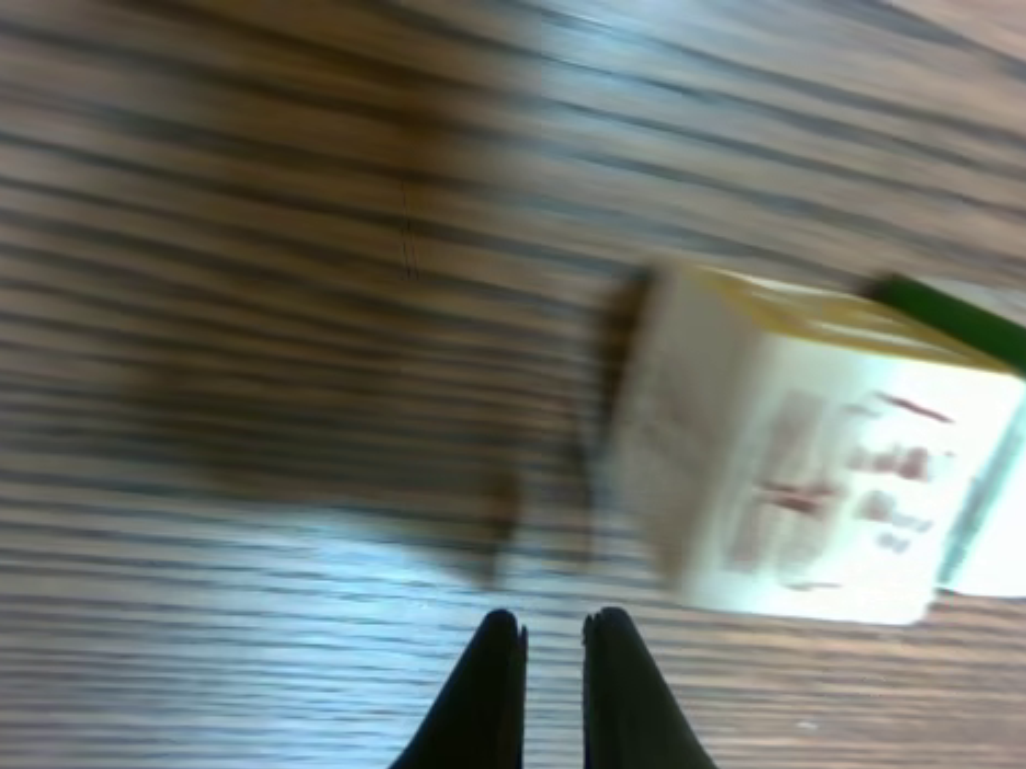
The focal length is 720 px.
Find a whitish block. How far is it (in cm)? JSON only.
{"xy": [812, 423], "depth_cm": 6.9}
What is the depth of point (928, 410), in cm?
6.9
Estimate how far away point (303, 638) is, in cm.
10.3
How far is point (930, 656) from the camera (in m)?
0.126
